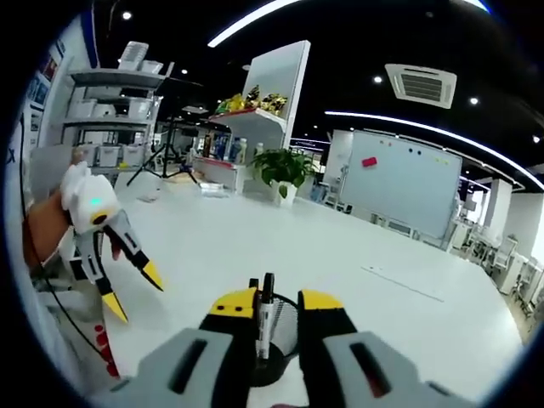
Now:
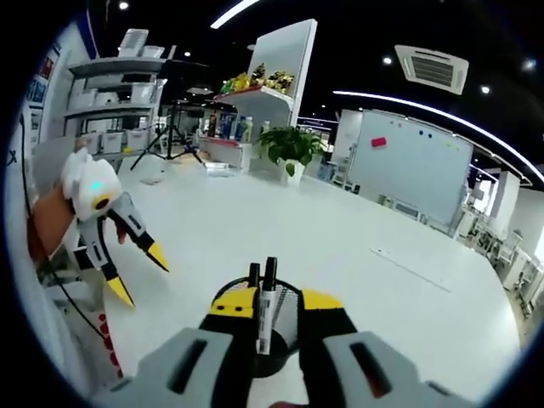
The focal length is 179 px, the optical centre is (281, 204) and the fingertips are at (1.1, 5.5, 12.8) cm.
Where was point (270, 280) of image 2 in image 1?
[268, 293]
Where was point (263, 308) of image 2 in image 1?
[262, 320]
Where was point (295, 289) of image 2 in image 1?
[291, 302]
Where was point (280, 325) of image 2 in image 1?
[277, 338]
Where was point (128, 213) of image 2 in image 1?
[124, 231]
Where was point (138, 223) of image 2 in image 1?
[134, 241]
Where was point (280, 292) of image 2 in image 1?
[278, 305]
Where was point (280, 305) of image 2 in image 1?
[277, 318]
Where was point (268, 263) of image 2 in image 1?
[265, 278]
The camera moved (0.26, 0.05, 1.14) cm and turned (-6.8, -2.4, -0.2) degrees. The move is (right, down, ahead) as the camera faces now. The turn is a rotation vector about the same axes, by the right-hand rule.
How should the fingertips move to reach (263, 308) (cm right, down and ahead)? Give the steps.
In image 1: (262, 320)
Lens distortion: too large to triangulate
Estimated depth: about 14.8 cm
Right of the camera: about -1.6 cm
Down from the camera: about 9.9 cm
Offset = (right, down, depth) - fingertips = (-1.6, 9.9, 14.8) - (1.1, 5.5, 12.8) = (-2.7, 4.4, 2.0) cm
Is that point where the fingertips would close? no
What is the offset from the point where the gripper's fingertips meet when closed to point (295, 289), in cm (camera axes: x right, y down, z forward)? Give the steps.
In image 1: (291, 302)
Lens distortion: too large to triangulate
Estimated depth: about 16.0 cm
Right of the camera: about 1.4 cm
Down from the camera: about 8.3 cm
Offset = (right, down, depth) - fingertips = (1.4, 8.3, 16.0) - (1.1, 5.5, 12.8) = (0.3, 2.8, 3.2) cm
Is that point where the fingertips would close? no
